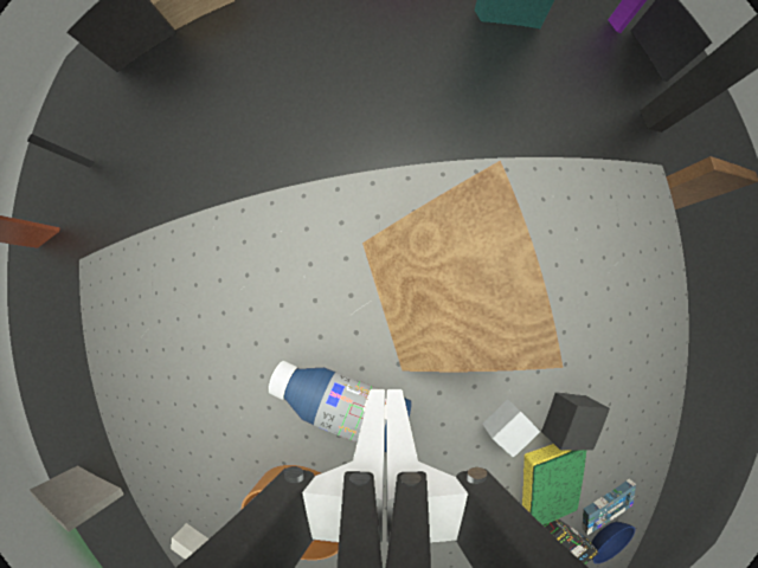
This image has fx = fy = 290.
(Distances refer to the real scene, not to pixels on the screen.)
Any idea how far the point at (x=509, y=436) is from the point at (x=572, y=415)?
6 cm

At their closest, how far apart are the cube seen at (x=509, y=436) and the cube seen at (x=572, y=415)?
2 cm

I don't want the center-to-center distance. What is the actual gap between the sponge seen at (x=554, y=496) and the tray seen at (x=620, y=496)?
5 cm

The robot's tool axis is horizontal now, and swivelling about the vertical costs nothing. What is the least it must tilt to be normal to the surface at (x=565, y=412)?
0 deg

